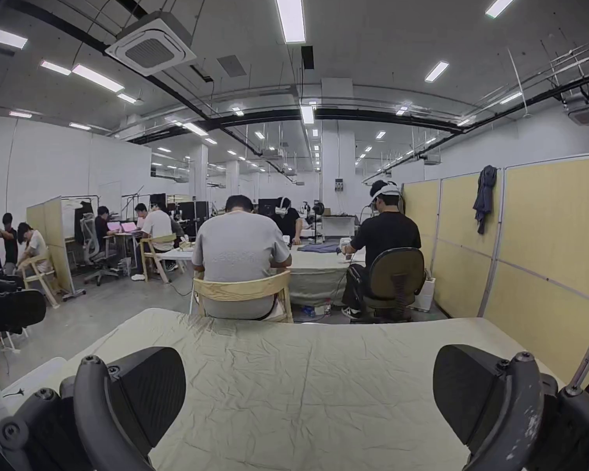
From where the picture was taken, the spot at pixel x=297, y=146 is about 25.3 ft away.
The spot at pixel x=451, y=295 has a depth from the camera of 5.5 ft.
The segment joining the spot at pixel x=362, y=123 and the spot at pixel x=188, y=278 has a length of 22.6 ft.
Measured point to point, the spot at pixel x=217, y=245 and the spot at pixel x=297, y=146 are 24.3 ft apart.
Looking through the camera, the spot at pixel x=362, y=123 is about 21.9 ft away.
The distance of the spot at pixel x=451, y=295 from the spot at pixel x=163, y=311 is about 7.6 ft.
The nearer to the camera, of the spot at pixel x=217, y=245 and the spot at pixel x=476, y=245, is the spot at pixel x=217, y=245.
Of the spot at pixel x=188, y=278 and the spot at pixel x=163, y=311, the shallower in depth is the spot at pixel x=163, y=311.
